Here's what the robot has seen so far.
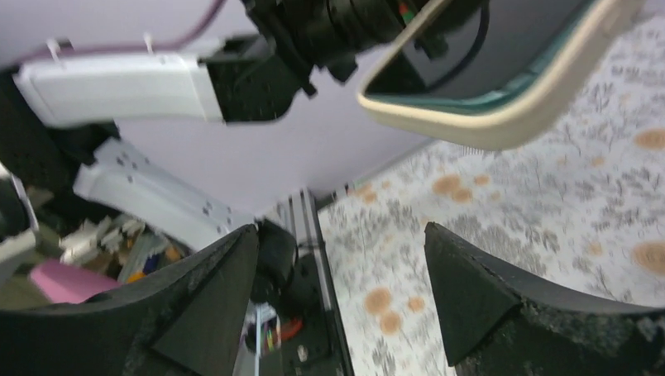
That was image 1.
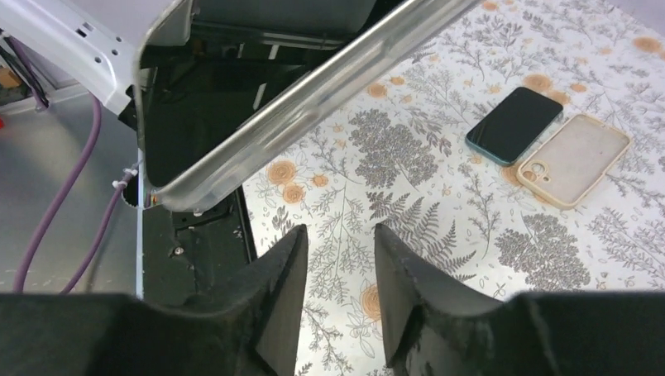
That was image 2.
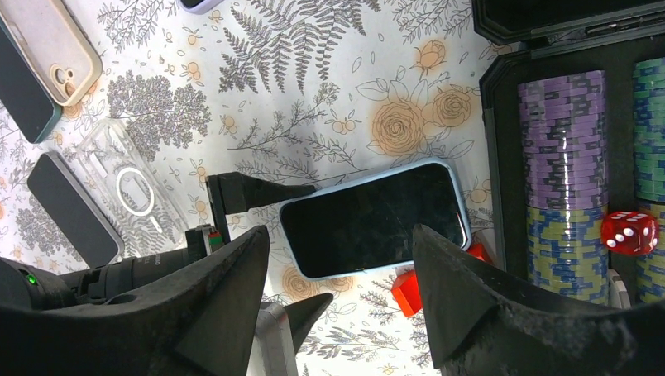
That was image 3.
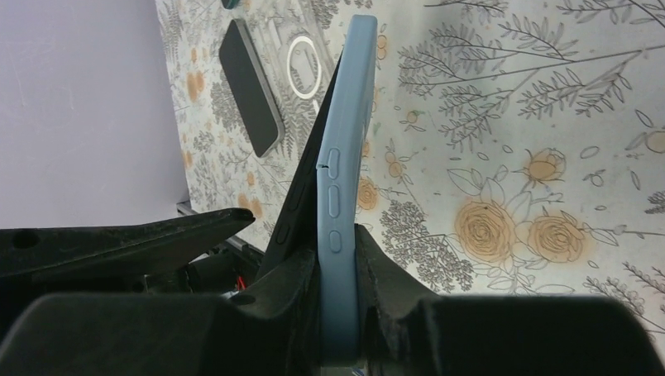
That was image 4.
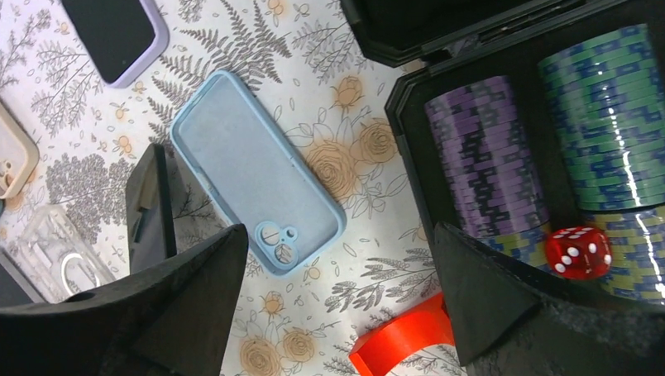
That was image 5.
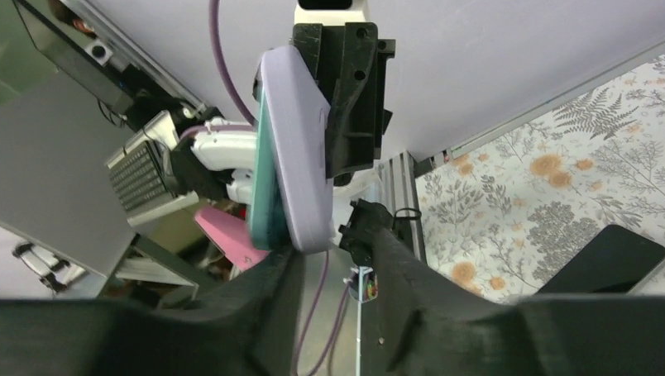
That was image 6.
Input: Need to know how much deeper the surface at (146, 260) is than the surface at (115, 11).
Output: From the camera, the surface at (146, 260) is more distant than the surface at (115, 11) by 158.2 cm.
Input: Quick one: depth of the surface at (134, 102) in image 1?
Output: Seen from the camera, the surface at (134, 102) in image 1 lies at a depth of 31.5 cm.
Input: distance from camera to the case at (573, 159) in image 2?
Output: The estimated depth of the case at (573, 159) in image 2 from the camera is 43.8 cm.
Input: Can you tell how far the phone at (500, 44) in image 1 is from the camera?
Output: The phone at (500, 44) in image 1 appears at a camera distance of 9.3 cm.
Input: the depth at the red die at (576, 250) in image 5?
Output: The depth of the red die at (576, 250) in image 5 is 14.2 cm.
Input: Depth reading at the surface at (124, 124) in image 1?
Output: Looking through the camera, the surface at (124, 124) in image 1 is about 67.2 cm away.
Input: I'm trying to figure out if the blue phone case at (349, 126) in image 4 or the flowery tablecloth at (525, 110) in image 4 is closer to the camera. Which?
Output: In the comparison between the blue phone case at (349, 126) in image 4 and the flowery tablecloth at (525, 110) in image 4, the closer to the camera is the blue phone case.
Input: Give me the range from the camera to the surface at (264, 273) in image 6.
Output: In camera coordinates, the surface at (264, 273) in image 6 has a depth of 9.3 cm.
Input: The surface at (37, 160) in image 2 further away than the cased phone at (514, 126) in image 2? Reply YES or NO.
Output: YES
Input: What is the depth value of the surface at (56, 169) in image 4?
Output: In camera coordinates, the surface at (56, 169) in image 4 has a depth of 66.1 cm.
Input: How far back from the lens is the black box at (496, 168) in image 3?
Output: Seen from the camera, the black box at (496, 168) in image 3 lies at a depth of 20.3 cm.
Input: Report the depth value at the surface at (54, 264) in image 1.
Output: The surface at (54, 264) in image 1 has a depth from the camera of 68.2 cm.
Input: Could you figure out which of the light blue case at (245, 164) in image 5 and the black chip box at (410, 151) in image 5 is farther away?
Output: Between the light blue case at (245, 164) in image 5 and the black chip box at (410, 151) in image 5, the greater distance from the camera belongs to the light blue case.
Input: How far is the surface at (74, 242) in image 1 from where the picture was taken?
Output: Seen from the camera, the surface at (74, 242) in image 1 lies at a depth of 121.1 cm.
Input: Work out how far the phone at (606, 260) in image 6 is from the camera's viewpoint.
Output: The estimated depth of the phone at (606, 260) in image 6 from the camera is 40.8 cm.
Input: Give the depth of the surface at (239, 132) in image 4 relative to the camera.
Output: The depth of the surface at (239, 132) in image 4 is 46.7 cm.
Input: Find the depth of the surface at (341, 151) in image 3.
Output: The distance between the lens and the surface at (341, 151) in image 3 is 29.2 cm.
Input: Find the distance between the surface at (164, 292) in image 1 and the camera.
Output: The surface at (164, 292) in image 1 lies at roughly 8.0 cm from the camera.
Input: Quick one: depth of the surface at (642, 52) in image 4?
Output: The surface at (642, 52) in image 4 has a depth from the camera of 14.3 cm.
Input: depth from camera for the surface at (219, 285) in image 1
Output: The image puts the surface at (219, 285) in image 1 at a depth of 10.7 cm.
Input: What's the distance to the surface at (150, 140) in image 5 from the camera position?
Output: The surface at (150, 140) in image 5 is at a depth of 30.8 cm.
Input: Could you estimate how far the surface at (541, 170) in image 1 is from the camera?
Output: From where the picture was taken, the surface at (541, 170) in image 1 is about 48.7 cm away.
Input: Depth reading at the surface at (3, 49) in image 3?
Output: From the lens, the surface at (3, 49) in image 3 is about 40.5 cm away.
